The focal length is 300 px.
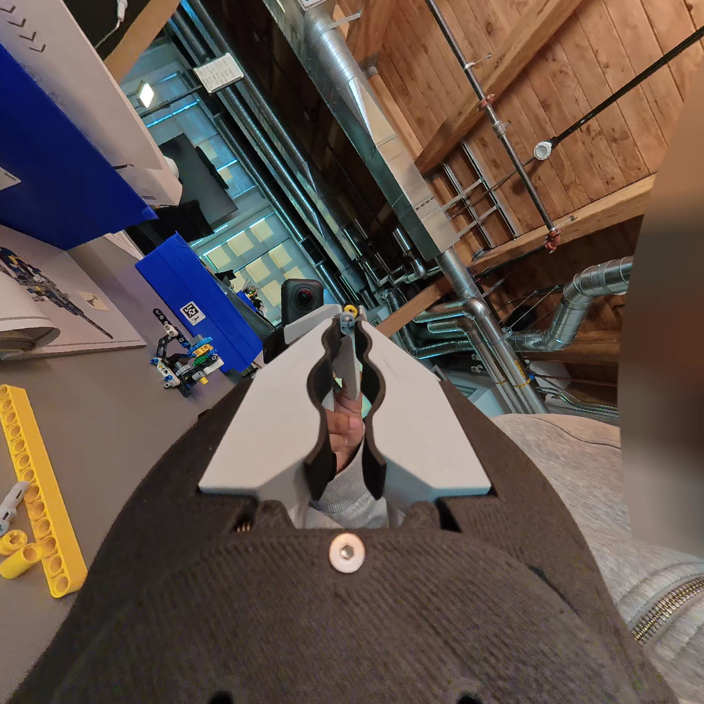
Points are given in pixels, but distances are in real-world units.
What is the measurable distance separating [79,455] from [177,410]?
152 millimetres

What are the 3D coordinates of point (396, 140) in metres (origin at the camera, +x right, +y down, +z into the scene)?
(0.415, -1.949, 2.728)

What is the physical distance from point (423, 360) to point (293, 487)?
16.588ft

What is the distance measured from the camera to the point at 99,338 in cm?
26.1

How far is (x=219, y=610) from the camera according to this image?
4.4cm

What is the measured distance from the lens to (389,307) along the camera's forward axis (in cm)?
472.6

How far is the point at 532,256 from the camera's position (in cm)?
305.7

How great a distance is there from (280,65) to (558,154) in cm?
392.2

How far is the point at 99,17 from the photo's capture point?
329mm

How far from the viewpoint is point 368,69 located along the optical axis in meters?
3.177

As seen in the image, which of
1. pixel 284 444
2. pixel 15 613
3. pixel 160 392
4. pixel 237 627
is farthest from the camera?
pixel 160 392

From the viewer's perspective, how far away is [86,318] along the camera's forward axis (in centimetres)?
26.3

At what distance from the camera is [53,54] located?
16.9 cm

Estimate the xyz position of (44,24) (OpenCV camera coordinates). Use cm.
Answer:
(-16.3, -17.3, 15.6)

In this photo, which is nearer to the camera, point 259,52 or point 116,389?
point 116,389

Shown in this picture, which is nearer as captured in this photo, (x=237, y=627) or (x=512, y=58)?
(x=237, y=627)

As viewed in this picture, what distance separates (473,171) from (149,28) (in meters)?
3.355

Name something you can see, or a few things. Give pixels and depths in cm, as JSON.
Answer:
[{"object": "small grey connector", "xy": [345, 319], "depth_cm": 14.4}, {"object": "blue bin", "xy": [198, 301], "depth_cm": 59.6}]
